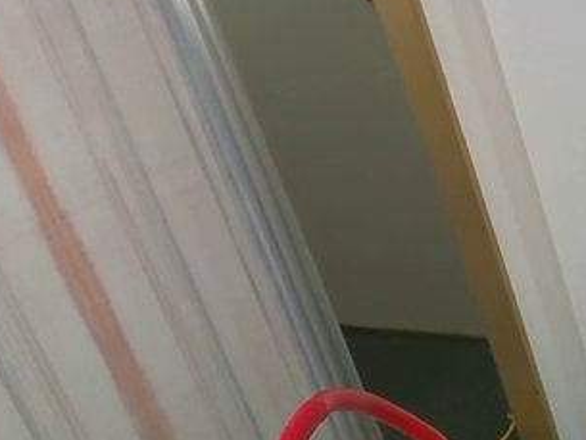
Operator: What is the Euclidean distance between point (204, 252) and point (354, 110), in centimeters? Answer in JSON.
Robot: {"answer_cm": 210.0}
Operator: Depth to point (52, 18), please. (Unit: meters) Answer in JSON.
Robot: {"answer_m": 0.786}
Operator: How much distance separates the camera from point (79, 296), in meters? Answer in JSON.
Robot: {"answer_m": 0.784}
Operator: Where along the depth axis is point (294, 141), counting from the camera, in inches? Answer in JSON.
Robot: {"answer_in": 127.5}
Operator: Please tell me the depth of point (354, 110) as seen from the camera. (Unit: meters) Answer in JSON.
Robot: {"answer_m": 2.905}
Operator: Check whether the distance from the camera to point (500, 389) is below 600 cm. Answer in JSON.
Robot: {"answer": true}
